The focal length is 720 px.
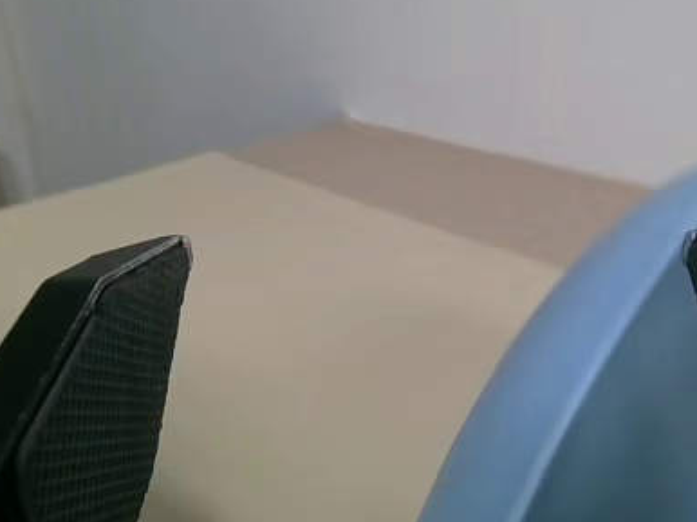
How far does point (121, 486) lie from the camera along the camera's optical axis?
0.08 metres

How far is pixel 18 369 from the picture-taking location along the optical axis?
0.214ft

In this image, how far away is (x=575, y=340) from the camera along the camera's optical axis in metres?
0.09

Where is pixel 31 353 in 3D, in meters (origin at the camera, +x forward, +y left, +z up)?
(0.067, 0.029, -0.008)

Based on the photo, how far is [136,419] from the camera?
8.2cm

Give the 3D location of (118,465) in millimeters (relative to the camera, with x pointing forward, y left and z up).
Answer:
(77, 24, -21)

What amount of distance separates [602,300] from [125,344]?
0.06m

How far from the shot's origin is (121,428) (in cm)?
7.8

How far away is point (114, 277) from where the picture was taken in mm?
79

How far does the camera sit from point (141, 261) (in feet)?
0.29

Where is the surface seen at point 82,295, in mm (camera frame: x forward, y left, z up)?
(74, 27, -3)

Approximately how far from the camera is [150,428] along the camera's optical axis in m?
0.09

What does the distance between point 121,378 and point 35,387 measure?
0.01 m

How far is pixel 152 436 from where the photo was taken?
88mm
